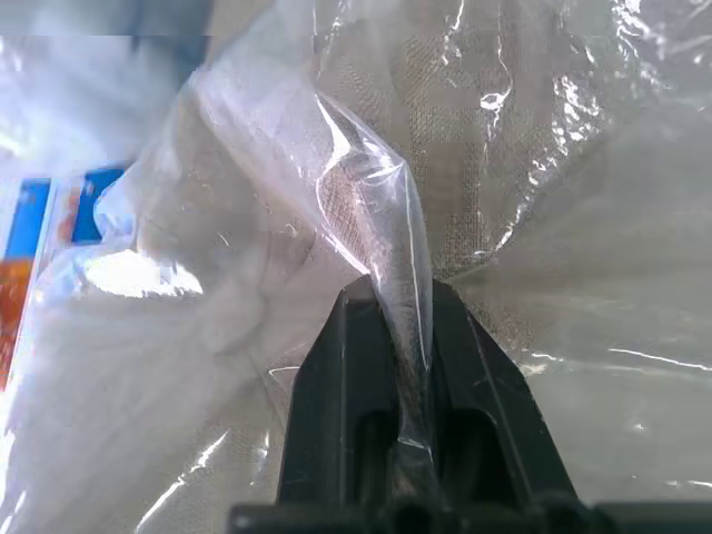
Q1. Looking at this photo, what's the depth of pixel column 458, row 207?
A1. 107 millimetres

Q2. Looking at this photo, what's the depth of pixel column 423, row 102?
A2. 113 millimetres

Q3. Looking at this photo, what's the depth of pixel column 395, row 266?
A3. 79 millimetres

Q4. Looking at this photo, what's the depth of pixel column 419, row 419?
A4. 70 millimetres

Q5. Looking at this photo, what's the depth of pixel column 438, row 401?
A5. 67 millimetres

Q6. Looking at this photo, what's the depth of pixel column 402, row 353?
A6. 73 millimetres

